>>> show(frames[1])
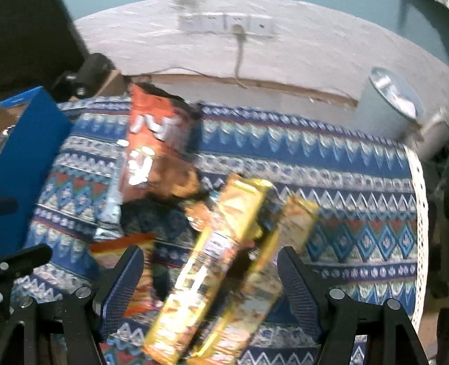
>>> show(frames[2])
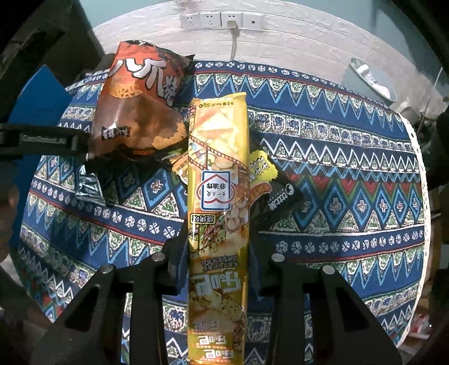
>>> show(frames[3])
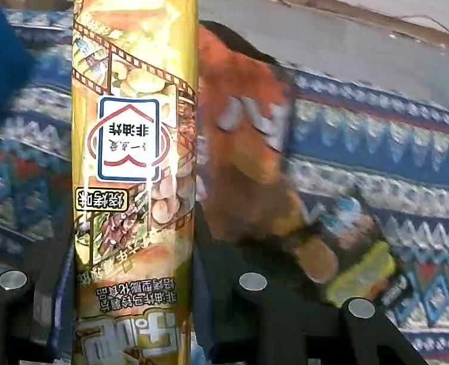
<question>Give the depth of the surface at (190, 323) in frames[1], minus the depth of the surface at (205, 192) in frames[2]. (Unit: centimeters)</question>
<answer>7.2 centimeters</answer>
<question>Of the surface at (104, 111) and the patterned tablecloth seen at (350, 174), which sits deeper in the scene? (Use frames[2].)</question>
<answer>the patterned tablecloth seen at (350, 174)</answer>
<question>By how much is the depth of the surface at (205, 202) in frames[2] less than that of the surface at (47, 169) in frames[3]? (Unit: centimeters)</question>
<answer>17.4 centimeters</answer>
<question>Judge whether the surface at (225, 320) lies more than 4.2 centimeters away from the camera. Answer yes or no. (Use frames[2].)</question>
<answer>yes</answer>
